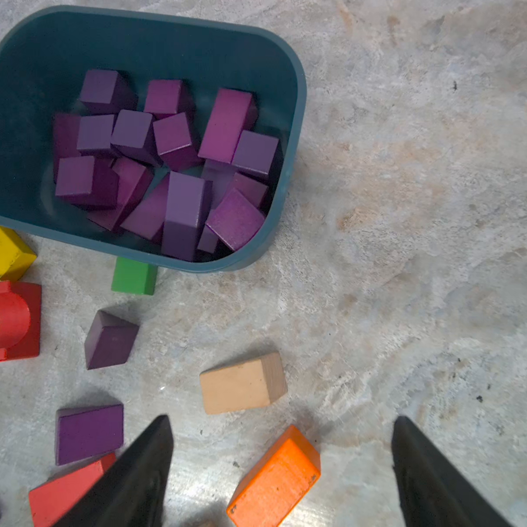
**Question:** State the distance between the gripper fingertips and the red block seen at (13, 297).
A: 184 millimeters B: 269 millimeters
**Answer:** B

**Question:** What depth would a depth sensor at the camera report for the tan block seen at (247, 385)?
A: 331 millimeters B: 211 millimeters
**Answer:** B

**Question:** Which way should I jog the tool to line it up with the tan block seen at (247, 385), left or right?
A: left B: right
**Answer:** A

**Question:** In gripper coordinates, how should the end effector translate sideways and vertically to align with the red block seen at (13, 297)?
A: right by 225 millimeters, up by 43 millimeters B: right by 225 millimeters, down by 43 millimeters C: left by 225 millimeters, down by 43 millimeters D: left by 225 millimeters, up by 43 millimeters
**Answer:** C

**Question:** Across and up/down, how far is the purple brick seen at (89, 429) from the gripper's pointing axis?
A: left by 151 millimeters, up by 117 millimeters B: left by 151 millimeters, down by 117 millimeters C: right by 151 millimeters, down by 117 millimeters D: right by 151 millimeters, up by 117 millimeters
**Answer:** B

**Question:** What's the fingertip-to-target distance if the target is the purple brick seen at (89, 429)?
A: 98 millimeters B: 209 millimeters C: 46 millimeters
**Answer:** B

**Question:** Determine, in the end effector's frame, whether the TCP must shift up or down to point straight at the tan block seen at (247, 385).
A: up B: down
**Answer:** B

